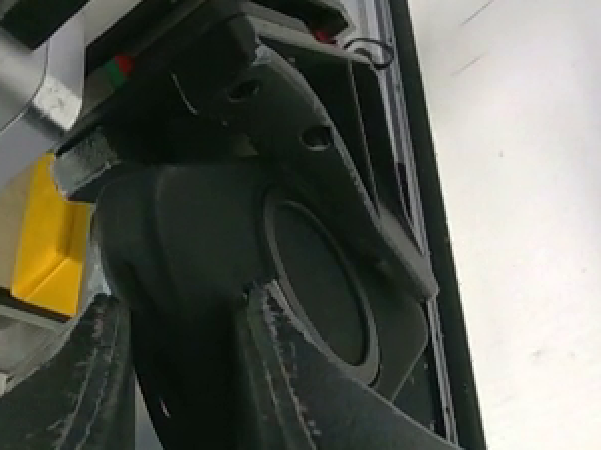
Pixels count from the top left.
Question: If you measured from the camera, would point [69, 51] or point [521, 226] be closer?
Answer: Point [69, 51].

Question: Say which is nearer to the lens: point [294, 155] or point [561, 338].
Answer: Point [294, 155].

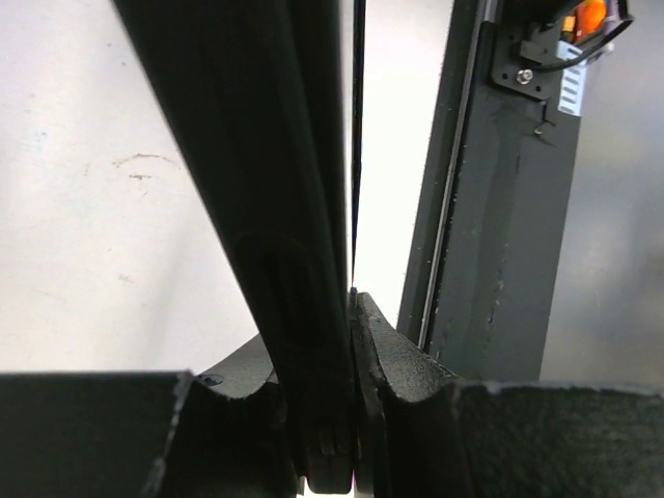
Question: If you measured from the camera, would point [90, 72] or point [605, 89] be closer?
Answer: Point [90, 72].

Question: Say which is nearer to the lens: point [76, 208] or point [588, 121].
Answer: Point [76, 208].

